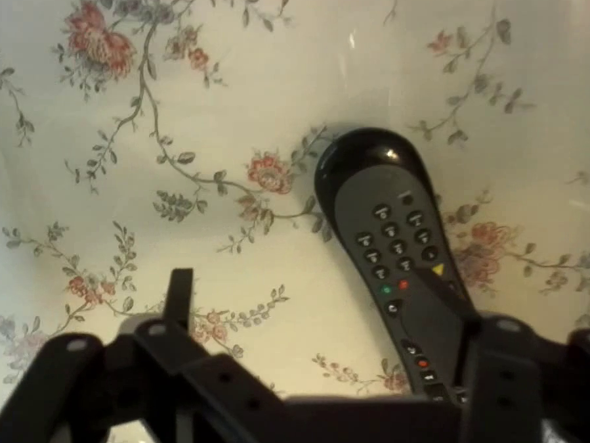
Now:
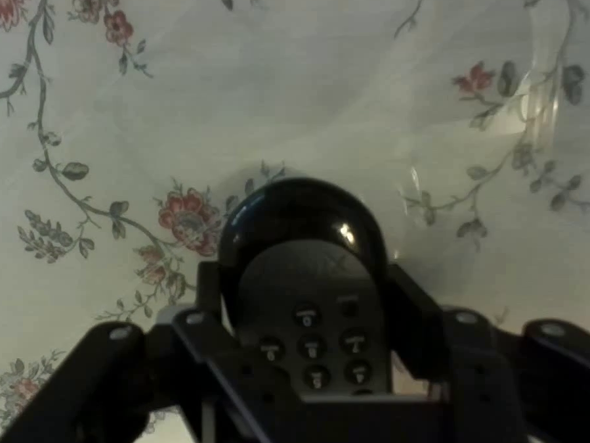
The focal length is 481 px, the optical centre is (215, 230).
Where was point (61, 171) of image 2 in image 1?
[176, 160]
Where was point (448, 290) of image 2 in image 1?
[449, 180]
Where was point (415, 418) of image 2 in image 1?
on the gripper
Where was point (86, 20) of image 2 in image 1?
[176, 58]
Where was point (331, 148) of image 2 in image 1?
[354, 106]
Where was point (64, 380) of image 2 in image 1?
on the gripper
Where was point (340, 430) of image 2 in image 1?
on the gripper
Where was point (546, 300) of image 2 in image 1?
[514, 172]
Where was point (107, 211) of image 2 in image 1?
[212, 179]
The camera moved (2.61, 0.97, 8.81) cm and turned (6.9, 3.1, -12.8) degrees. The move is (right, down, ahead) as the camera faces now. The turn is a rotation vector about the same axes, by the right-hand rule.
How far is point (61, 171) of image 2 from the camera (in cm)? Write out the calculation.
In image 1: (176, 160)
Lens distortion: small
With the camera's turn undone = (176, 160) rotated by (-6.9, -3.1, 12.8) degrees = (160, 208)
Shift in x = 160 − 61 = 99 px
Pixels from centre = 160 − 215 = -55 px
Depth = (focal length × move right − pixels from centre × move ahead) / shift = (481 × 2.61 − (-55) × 8.81) / 99 = (1255.41 − (-484.55)) / 99 = 1739.96 / 99 = 17.6 cm
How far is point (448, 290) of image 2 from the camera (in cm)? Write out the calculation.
In image 1: (449, 180)
Lens distortion: small
With the camera's turn undone = (449, 180) rotated by (-6.9, -3.1, 12.8) degrees = (417, 287)
Shift in x = 417 − 448 = -31 px
Pixels from centre = 417 − 215 = 202 px
Depth = (focal length × move right − pixels from centre × move ahead) / shift = (481 × 2.61 − 202 × 8.81) / (-31) = (1255.41 − 1779.62) / (-31) = -524.21 / (-31) = 16.9 cm
